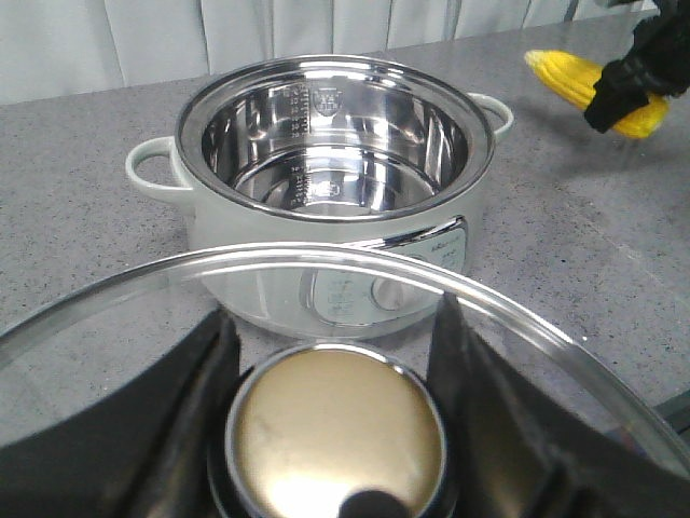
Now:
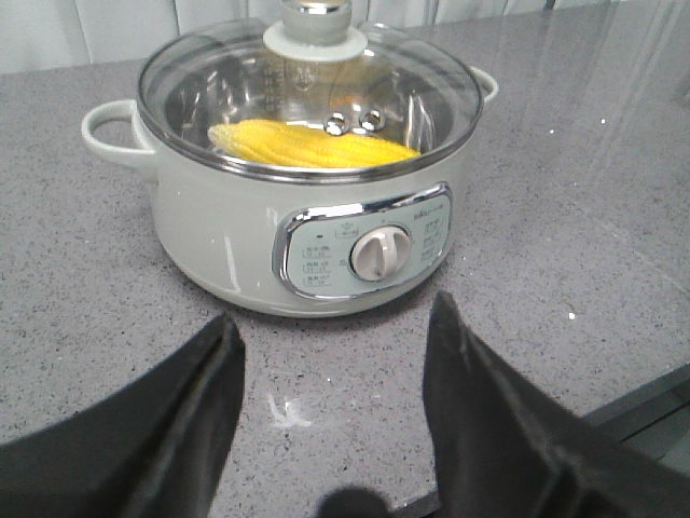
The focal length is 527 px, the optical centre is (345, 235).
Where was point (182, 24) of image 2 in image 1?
[211, 46]
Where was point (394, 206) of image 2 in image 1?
[413, 240]
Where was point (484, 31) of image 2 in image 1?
[503, 46]
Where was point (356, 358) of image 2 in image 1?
hidden
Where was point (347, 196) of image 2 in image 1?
[369, 232]
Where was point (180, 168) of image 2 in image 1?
[216, 207]
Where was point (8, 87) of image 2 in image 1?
[48, 112]
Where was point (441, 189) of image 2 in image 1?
[457, 222]
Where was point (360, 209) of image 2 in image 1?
[382, 244]
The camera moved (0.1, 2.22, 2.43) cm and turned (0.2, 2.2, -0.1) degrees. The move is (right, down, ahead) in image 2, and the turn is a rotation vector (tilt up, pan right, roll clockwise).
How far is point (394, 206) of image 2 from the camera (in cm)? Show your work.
Same point in image 1: (413, 240)
Lens distortion: small
Corrected for the turn = (413, 240) rotated by (-0.2, -2.2, 0.1) degrees = (393, 242)
Disparity in y = 242 − 206 = 36 px
Pixels from centre = 242 − 235 = 7 px
Depth = (focal length × move down − pixels from centre × move ahead) / disparity = (527 × 2.22 − 7 × 2.43) / 36 = (1169.94 − 17.01) / 36 = 1152.93 / 36 = 32.0 cm
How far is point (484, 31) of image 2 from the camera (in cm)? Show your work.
Same point in image 1: (503, 46)
Lens distortion: small
Corrected for the turn = (503, 46) rotated by (-0.2, -2.2, 0.1) degrees = (481, 50)
Disparity in y = 50 − 31 = 19 px
Pixels from centre = 50 − 235 = -185 px
Depth = (focal length × move down − pixels from centre × move ahead) / disparity = (527 × 2.22 − (-185) × 2.43) / 19 = (1169.94 − (-449.55)) / 19 = 1619.49 / 19 = 85.2 cm
